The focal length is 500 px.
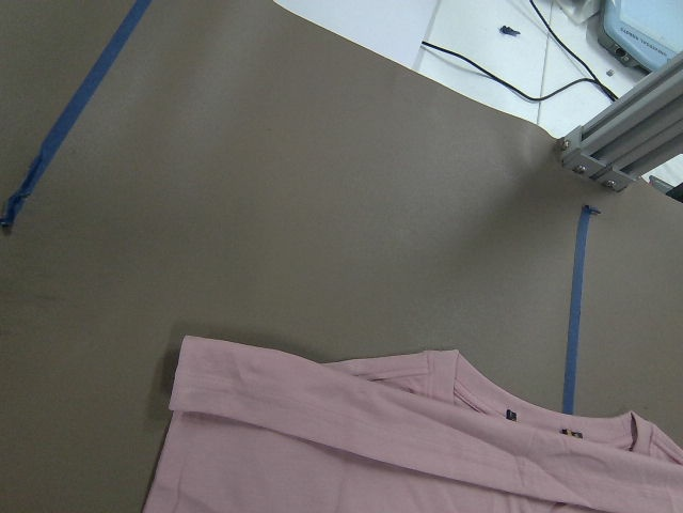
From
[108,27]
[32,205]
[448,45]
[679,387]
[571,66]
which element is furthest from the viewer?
[571,66]

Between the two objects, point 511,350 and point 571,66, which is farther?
point 571,66

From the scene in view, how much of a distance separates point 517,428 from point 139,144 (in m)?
0.324

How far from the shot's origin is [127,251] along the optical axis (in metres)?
0.306

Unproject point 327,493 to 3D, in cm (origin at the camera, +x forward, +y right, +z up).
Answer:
(29.4, -0.9, -13.9)

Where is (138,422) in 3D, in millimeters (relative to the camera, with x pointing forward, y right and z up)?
(277, -114, -91)

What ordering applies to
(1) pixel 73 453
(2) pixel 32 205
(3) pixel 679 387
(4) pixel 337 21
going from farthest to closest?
(4) pixel 337 21 > (3) pixel 679 387 > (2) pixel 32 205 > (1) pixel 73 453

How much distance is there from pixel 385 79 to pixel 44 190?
270 millimetres

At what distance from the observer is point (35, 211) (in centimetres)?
29.7

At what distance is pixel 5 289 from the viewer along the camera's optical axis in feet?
0.912

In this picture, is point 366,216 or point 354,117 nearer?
point 366,216

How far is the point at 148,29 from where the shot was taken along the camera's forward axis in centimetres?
36.3

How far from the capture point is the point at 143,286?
11.89 inches

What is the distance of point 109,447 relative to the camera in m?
0.268

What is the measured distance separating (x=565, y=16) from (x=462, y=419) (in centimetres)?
62.4

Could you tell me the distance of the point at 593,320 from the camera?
0.402 m

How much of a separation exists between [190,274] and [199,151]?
0.089m

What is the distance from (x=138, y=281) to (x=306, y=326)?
0.108 metres

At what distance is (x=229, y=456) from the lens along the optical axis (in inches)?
11.18

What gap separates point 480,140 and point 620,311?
0.607 ft

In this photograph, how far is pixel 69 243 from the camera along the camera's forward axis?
0.297 meters

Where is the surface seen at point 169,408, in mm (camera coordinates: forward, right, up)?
(285, -99, -86)

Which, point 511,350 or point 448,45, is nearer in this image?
point 511,350
